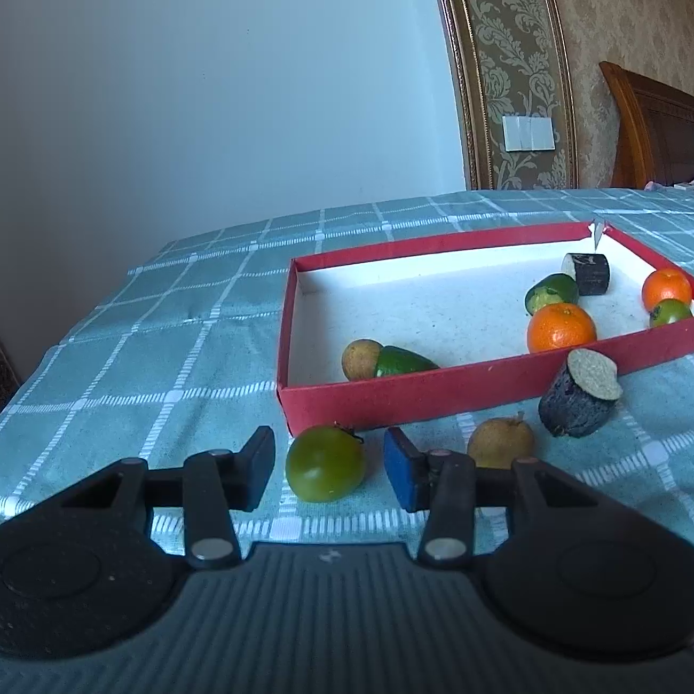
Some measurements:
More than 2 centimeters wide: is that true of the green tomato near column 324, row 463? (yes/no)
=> Yes
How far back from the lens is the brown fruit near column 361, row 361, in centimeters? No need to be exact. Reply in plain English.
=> The brown fruit near column 361, row 361 sits 21 centimeters from the camera.
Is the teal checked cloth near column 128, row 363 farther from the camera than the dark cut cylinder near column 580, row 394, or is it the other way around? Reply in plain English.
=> Between the teal checked cloth near column 128, row 363 and the dark cut cylinder near column 580, row 394, the greater distance from the camera belongs to the teal checked cloth.
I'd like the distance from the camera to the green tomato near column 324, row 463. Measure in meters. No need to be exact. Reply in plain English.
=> The green tomato near column 324, row 463 is at a depth of 0.15 meters.
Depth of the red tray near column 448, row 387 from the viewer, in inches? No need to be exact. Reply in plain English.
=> In this image, the depth of the red tray near column 448, row 387 is roughly 7 inches.
